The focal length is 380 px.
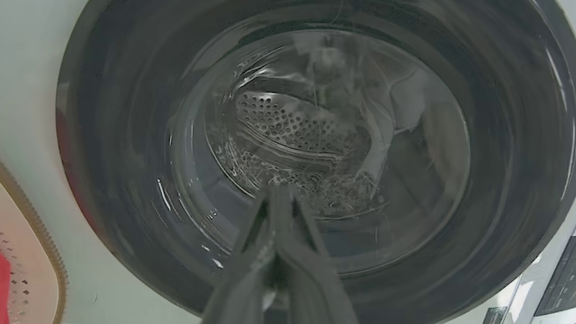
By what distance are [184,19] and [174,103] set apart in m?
0.083

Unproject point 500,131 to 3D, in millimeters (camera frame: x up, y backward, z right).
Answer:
(25, -319, 176)

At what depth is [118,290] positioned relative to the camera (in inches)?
19.00

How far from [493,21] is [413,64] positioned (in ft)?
0.202

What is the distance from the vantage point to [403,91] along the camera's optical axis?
1.096ft

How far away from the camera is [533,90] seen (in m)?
0.293

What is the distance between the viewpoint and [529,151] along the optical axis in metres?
0.319

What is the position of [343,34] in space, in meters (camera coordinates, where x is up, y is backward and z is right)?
(0.101, -0.306, 0.044)

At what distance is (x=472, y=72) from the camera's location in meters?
0.298

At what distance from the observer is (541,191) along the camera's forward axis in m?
0.332

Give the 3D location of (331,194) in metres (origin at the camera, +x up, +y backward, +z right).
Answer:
(-0.037, -0.426, 0.049)

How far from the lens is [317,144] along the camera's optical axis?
0.400 metres

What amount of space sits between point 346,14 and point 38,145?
32.3cm

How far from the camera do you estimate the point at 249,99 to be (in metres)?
0.372

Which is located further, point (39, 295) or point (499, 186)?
point (39, 295)

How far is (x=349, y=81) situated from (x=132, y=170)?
0.227m

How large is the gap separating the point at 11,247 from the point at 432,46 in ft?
1.580

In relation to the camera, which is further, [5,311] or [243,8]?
[5,311]

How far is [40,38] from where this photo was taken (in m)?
0.321

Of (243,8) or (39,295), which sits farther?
(39,295)

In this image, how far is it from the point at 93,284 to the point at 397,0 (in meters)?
0.481
